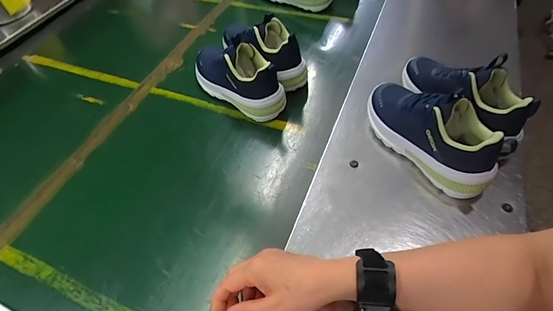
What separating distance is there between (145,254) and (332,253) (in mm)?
251

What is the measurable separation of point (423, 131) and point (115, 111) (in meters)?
0.53

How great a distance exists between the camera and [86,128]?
24.48 inches

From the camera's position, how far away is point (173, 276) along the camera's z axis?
0.44 metres

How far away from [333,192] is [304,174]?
0.07 metres

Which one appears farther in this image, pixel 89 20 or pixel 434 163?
pixel 89 20

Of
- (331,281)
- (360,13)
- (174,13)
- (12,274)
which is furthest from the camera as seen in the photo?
(174,13)

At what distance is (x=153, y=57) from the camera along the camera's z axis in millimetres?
1250

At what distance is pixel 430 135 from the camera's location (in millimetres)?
423

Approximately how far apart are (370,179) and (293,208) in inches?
4.50

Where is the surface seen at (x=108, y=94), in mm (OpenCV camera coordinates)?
(-322, -118, 661)

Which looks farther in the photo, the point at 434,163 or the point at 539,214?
the point at 539,214

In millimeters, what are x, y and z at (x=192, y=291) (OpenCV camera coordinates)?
(-103, 166, 423)

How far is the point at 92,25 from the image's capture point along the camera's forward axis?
99.2 cm

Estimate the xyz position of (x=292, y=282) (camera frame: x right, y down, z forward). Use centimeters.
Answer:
(1.5, 12.0, 32.8)

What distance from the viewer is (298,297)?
32.5cm

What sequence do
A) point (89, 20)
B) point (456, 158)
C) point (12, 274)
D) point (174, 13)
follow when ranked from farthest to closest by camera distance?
1. point (174, 13)
2. point (89, 20)
3. point (12, 274)
4. point (456, 158)

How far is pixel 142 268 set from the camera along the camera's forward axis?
17.75 inches

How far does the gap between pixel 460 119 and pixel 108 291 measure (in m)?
0.50

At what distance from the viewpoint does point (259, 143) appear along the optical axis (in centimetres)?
57.1

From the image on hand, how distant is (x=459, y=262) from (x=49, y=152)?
0.65 m

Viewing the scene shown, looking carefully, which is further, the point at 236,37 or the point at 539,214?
the point at 539,214

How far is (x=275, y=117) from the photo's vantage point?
598mm
